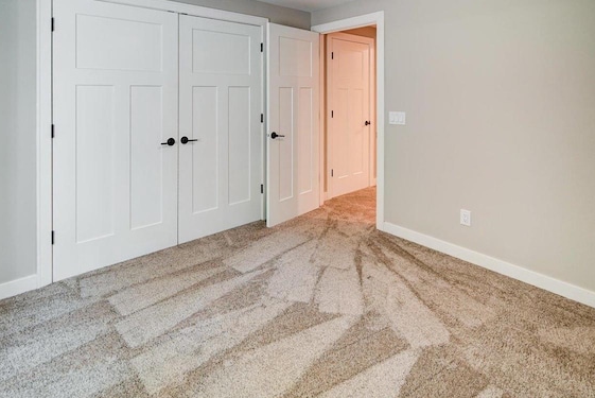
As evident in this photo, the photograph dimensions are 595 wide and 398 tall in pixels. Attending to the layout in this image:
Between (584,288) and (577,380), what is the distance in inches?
39.9

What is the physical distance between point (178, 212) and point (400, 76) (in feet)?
7.62

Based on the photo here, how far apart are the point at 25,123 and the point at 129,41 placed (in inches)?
38.9

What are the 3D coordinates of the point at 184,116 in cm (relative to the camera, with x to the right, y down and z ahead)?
(-98, -71, 367)

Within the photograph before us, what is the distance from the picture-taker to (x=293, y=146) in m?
4.56

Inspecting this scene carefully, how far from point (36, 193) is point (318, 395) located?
7.52 feet

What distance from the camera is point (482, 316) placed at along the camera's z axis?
100 inches

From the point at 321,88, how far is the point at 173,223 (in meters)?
2.33

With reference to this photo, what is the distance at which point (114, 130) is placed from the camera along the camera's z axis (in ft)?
10.6

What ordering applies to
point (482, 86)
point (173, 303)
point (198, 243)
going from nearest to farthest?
point (173, 303) → point (482, 86) → point (198, 243)

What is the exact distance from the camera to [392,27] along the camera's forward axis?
3.89m

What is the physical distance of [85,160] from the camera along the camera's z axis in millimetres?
3086

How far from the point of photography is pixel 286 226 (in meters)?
4.38

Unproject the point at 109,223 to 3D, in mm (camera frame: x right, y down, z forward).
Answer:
(-1463, 190, 3284)

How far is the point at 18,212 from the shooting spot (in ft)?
9.06

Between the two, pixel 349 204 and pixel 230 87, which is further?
pixel 349 204

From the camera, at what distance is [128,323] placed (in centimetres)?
242

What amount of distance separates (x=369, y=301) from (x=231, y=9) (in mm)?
2886

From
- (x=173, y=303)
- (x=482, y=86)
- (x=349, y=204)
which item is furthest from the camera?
(x=349, y=204)

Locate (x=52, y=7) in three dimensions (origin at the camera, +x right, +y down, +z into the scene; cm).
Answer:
(-163, -127, 280)

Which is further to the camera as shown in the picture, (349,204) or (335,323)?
(349,204)

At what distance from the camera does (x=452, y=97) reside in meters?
3.47
